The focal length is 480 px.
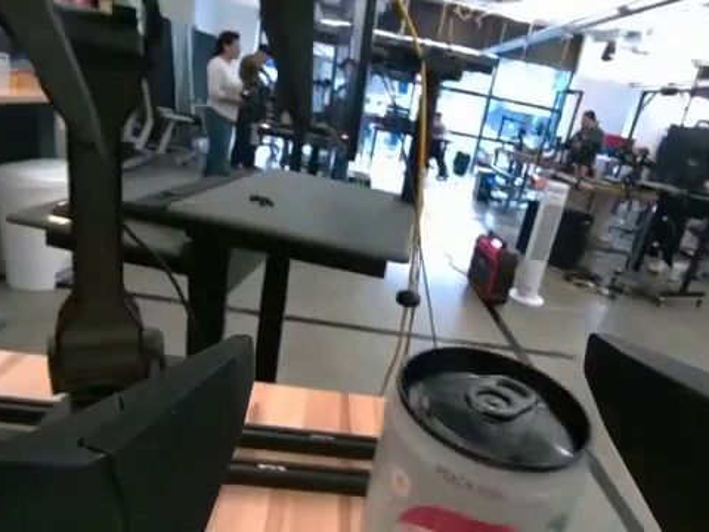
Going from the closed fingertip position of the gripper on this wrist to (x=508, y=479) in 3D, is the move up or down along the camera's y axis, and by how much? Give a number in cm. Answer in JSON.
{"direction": "down", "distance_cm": 2.8}

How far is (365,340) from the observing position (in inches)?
102.54

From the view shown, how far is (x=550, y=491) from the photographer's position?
0.335 feet

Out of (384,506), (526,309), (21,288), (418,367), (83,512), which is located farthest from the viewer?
(526,309)

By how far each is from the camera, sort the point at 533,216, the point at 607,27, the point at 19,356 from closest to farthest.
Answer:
the point at 19,356
the point at 533,216
the point at 607,27

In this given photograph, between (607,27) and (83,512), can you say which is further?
(607,27)

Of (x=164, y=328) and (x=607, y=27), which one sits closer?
(x=164, y=328)

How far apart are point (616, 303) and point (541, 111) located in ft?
7.868

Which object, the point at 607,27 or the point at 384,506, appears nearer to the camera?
the point at 384,506

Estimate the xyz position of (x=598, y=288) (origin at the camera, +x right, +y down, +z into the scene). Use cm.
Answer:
(214.2, 20.1, 404.8)

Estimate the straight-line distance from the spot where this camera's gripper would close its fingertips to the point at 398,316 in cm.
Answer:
284.7

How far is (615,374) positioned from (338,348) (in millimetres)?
2420

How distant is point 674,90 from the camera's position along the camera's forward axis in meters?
4.631

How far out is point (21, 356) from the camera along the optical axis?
2.097 feet

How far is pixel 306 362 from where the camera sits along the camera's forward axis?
90.40 inches

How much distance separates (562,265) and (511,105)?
1.943 m

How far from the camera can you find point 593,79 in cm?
497.1

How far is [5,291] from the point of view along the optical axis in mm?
2478

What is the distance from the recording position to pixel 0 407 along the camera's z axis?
0.522m

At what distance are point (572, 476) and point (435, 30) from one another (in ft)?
18.868

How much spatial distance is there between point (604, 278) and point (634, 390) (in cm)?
472.5

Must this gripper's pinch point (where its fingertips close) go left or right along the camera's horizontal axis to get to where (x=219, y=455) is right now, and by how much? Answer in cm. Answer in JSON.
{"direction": "left", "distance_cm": 4.2}

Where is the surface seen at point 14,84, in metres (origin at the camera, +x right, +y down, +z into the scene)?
(-1.618, -0.862, 2.343)

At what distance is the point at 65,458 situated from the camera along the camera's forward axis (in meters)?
0.057

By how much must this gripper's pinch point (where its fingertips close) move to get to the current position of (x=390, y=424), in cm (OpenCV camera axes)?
(-0.7, 2.1, 1.1)

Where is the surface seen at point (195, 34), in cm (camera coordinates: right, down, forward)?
(-161.9, -236.6, 495.8)

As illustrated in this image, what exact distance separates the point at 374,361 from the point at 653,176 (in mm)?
3407
